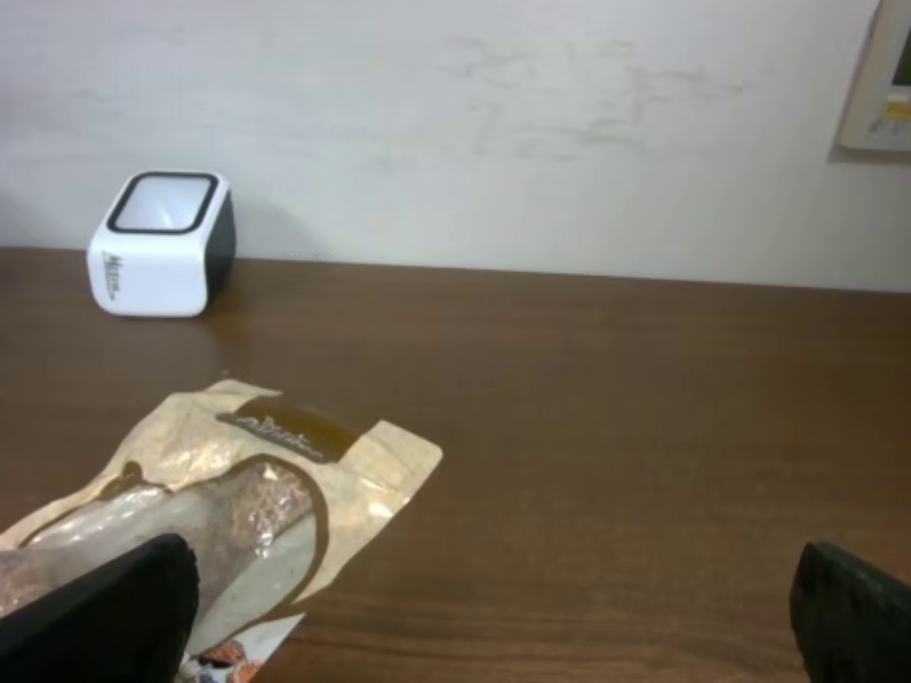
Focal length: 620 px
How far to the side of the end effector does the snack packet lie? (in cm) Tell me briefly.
Should be 12.8 centimeters to the left.

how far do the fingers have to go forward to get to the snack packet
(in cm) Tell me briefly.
18.1 centimeters from the fingertips.

